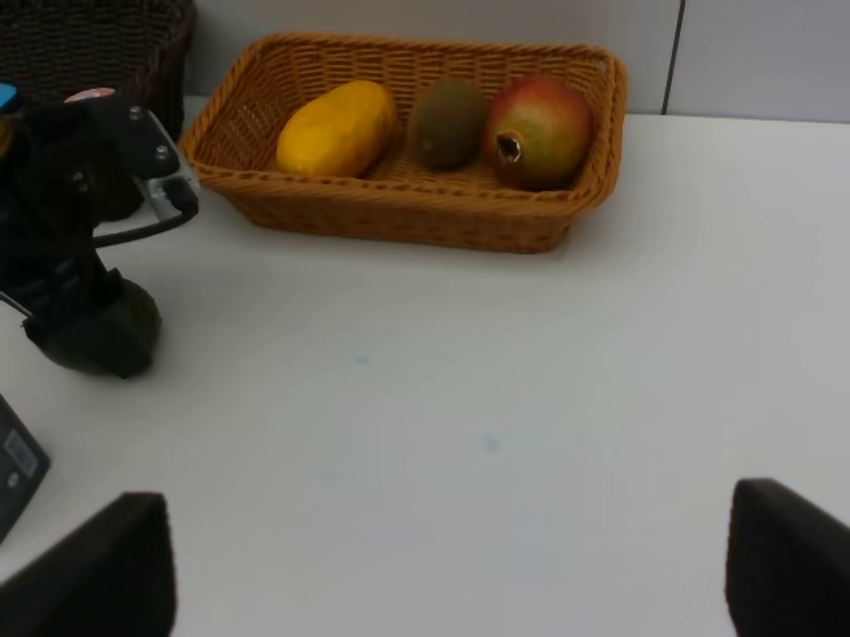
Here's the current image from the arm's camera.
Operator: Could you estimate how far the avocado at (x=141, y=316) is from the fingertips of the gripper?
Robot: My estimate: 414 mm.
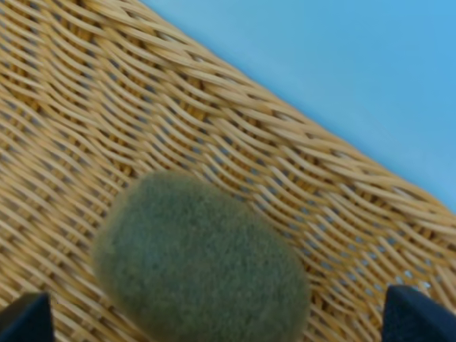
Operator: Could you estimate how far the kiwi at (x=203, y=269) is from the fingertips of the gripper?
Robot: My estimate: 31 mm.
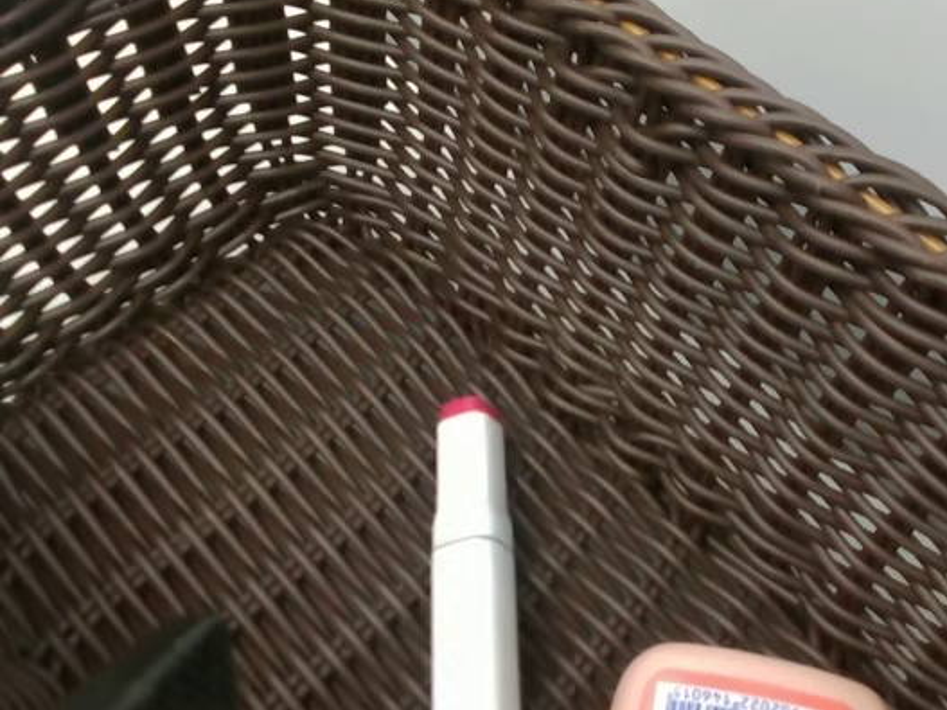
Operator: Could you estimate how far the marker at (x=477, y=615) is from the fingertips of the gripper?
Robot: My estimate: 109 mm.
